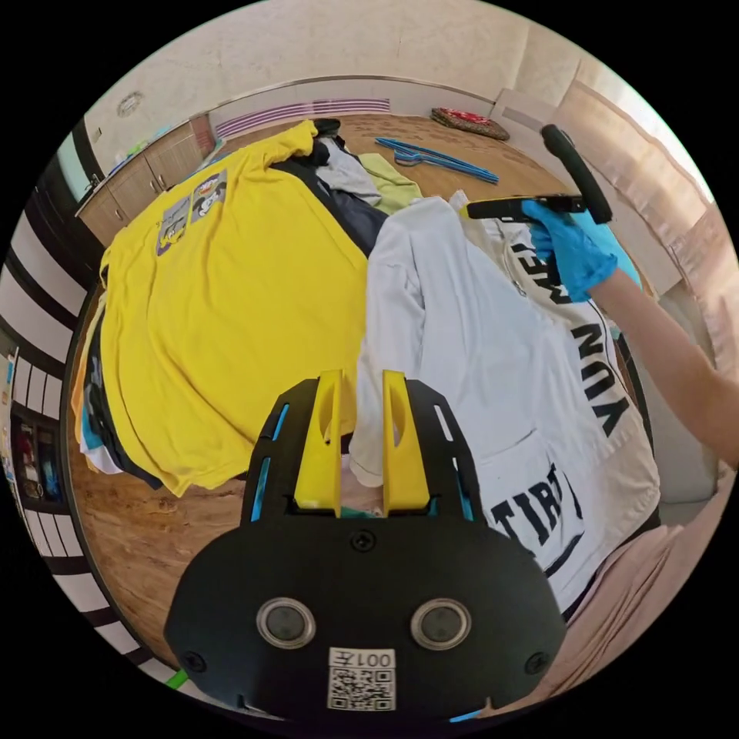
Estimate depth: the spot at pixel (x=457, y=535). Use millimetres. It's roughly 47 millimetres from the lens.
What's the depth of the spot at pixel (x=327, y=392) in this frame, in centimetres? The depth is 10.3 centimetres.
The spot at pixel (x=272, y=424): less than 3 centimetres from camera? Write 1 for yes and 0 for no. 0
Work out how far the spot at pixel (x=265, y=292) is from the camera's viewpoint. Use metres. It's 0.214 metres away.
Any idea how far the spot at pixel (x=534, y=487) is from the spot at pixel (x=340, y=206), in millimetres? Around 461 millimetres, point to point.
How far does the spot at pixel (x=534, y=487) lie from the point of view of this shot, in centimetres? 16.7 centimetres or so.
